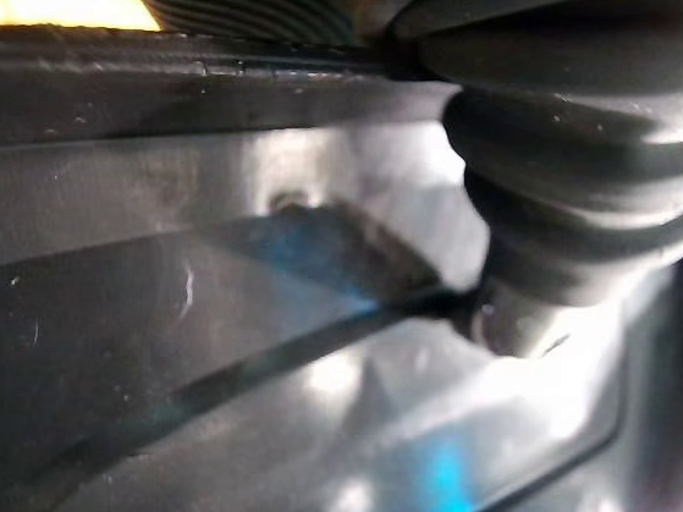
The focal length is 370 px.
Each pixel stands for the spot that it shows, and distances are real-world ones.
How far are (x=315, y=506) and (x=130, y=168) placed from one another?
0.302ft

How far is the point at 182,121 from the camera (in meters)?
0.06

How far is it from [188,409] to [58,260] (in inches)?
1.49

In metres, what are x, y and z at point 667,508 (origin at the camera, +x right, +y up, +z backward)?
(0.152, -0.118, -0.166)

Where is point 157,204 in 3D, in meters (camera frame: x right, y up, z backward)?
(-0.032, 0.009, -0.063)

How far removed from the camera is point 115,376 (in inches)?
2.62

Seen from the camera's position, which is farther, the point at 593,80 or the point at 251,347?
the point at 251,347

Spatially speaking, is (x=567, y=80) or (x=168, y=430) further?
(x=168, y=430)

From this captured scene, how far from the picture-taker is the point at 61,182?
5.6 centimetres

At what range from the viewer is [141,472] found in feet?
0.23

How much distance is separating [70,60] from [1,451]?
64 mm

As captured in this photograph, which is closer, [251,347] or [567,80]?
[567,80]

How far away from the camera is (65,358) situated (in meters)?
0.06

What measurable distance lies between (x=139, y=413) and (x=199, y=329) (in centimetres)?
2.0

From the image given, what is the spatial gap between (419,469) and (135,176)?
10.9 centimetres

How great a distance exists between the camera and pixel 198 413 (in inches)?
2.99

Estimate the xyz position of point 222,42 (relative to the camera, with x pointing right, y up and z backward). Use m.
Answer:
(-0.016, 0.029, -0.051)

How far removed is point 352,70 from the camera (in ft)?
0.20

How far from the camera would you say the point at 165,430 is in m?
0.07

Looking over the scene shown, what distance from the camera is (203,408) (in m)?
0.08
